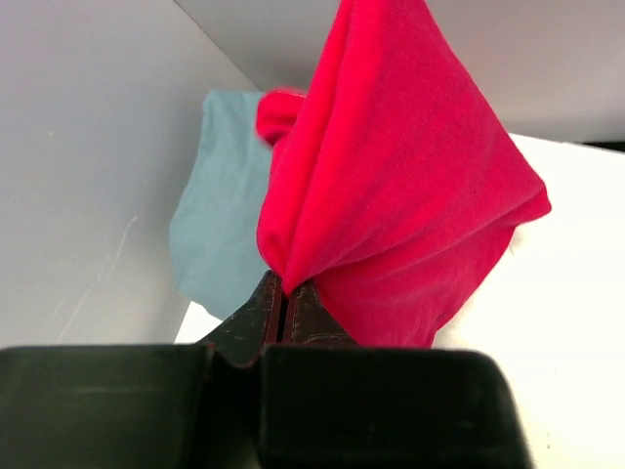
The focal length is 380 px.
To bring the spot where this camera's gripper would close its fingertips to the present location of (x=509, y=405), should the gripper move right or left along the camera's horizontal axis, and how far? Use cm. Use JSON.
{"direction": "right", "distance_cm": 2.2}

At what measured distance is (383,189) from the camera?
15.1 cm

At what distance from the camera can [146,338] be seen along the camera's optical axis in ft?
1.58

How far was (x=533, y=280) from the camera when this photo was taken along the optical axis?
13.50 inches

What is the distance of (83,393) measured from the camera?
0.03 m

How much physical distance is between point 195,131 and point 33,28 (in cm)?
18.4

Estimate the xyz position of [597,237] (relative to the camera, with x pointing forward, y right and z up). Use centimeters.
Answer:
(33.0, 25.5, 0.0)

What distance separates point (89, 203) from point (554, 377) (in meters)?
0.45

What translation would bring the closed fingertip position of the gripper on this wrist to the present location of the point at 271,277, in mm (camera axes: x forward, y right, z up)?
(-15, -6, 3)

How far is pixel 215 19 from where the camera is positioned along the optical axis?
391 mm

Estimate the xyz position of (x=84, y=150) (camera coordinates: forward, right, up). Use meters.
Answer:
(0.352, -0.205, 0.081)

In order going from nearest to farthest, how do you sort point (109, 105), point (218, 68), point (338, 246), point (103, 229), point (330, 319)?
1. point (330, 319)
2. point (338, 246)
3. point (109, 105)
4. point (103, 229)
5. point (218, 68)

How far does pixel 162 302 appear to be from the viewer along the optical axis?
490 mm

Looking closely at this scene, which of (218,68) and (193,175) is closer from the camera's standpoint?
(193,175)

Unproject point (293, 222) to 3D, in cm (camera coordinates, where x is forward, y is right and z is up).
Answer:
(13.6, -0.4, 0.6)

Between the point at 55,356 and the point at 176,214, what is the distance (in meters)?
0.40

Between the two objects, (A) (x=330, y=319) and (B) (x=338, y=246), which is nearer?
(A) (x=330, y=319)

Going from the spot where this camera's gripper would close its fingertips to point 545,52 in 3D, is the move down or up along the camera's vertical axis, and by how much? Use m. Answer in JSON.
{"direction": "up", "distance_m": 0.156}

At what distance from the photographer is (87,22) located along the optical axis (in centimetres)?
32.1

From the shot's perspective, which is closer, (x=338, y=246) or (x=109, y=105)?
(x=338, y=246)

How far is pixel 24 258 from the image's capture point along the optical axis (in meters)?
0.34

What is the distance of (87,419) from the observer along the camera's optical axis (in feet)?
0.10

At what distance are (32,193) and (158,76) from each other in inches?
6.56

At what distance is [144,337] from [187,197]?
0.20m

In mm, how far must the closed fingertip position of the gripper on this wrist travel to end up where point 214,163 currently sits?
279

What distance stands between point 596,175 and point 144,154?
1.438ft

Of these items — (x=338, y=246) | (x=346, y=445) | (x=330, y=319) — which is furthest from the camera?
(x=338, y=246)
